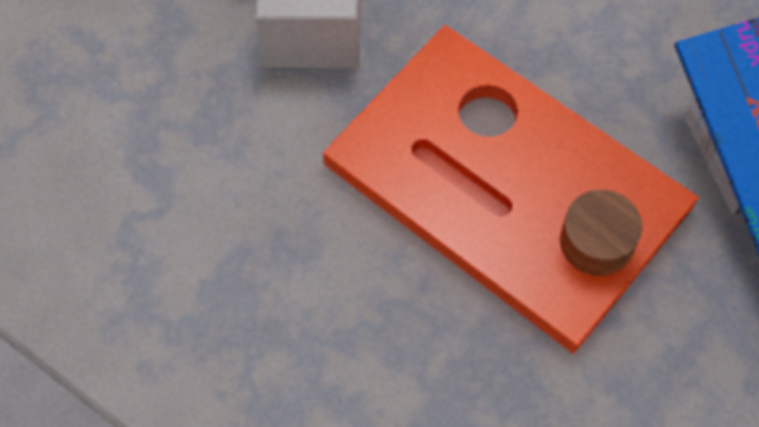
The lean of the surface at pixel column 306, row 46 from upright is 0°.
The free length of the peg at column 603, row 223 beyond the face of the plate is 21 mm.
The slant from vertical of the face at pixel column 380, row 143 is 90°.
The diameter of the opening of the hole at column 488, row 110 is 29 mm.
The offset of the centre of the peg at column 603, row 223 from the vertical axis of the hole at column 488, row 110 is 84 mm.
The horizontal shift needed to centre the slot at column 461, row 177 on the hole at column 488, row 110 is 39 mm.
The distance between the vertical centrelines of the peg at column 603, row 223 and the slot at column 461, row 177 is 70 mm.
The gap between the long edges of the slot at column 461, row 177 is 11 mm.
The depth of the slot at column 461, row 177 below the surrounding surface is 10 mm.
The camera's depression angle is 66°.
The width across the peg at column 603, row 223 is 34 mm.
